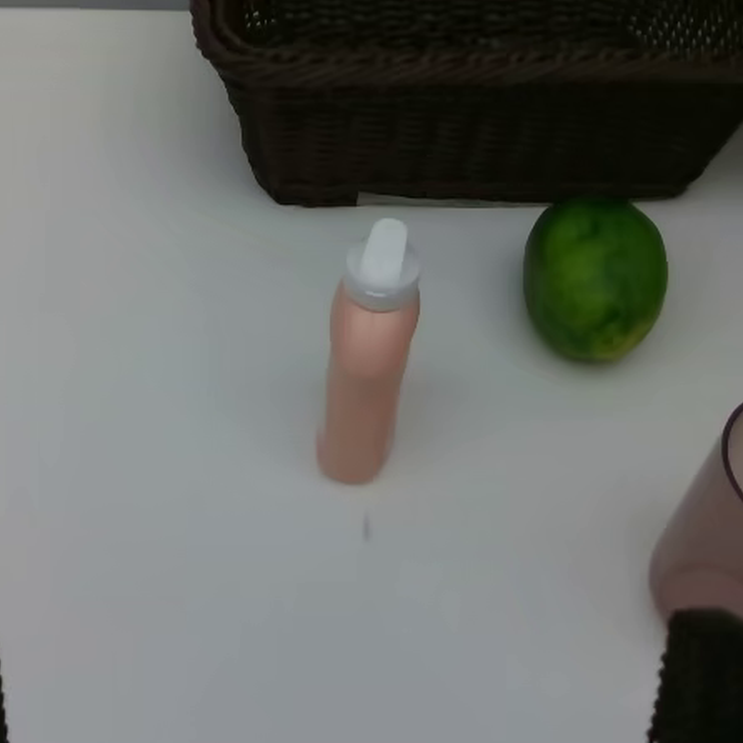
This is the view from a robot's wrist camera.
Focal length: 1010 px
(1) Which half of the frame is the better place to drop a tool that must not touch the green fruit at (593, 277), left or right?
Solution: Left.
(2) If I push the green fruit at (593, 277) from its right side, will it move toward the centre or away from the centre of the photo?
Solution: Toward the centre.
